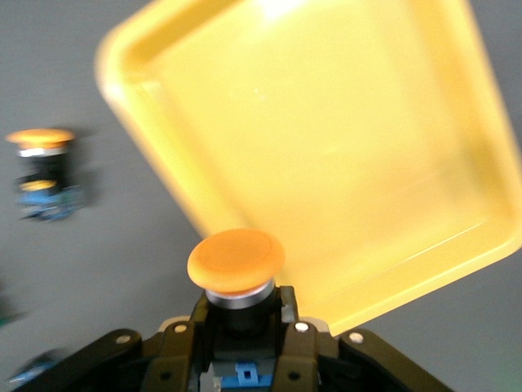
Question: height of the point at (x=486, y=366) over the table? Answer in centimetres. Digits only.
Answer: 0.0

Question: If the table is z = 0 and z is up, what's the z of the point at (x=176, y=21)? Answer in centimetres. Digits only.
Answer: 2.4

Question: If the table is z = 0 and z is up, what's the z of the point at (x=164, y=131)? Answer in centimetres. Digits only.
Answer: 2.3

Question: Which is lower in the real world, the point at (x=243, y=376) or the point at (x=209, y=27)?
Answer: point at (x=209, y=27)

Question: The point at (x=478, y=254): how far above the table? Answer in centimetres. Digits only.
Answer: 2.8

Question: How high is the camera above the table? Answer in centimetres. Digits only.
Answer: 29.3

